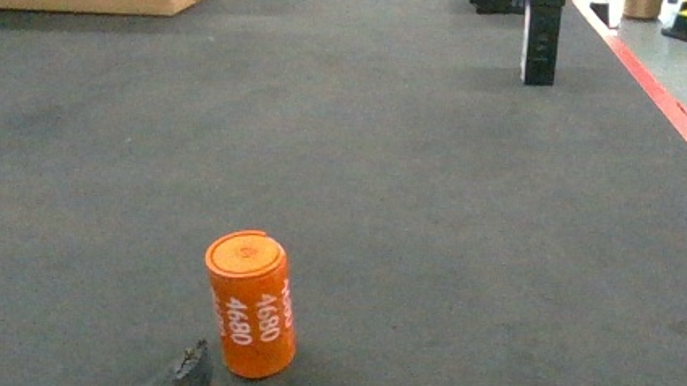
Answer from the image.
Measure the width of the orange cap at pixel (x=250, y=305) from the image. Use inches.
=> 1.7 in
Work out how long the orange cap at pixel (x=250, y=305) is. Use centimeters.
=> 9.2 cm
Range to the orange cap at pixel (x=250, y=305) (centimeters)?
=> 36.7 cm
